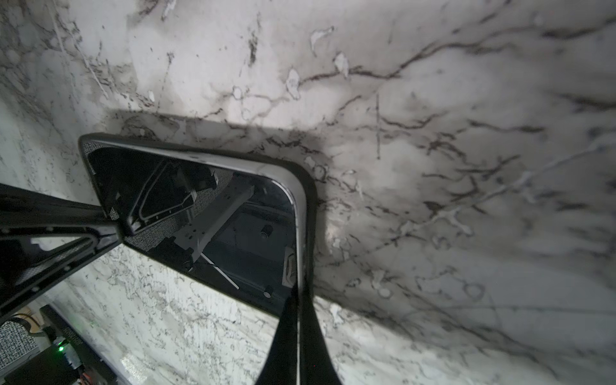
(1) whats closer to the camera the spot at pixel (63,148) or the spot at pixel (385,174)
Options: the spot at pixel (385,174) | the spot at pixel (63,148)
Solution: the spot at pixel (385,174)
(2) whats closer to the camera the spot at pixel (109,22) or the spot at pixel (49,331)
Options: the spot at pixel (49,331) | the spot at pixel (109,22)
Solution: the spot at pixel (109,22)
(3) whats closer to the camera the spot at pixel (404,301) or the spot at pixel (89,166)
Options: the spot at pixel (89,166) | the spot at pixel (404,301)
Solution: the spot at pixel (404,301)
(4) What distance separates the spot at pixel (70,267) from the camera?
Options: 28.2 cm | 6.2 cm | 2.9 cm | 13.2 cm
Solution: 13.2 cm
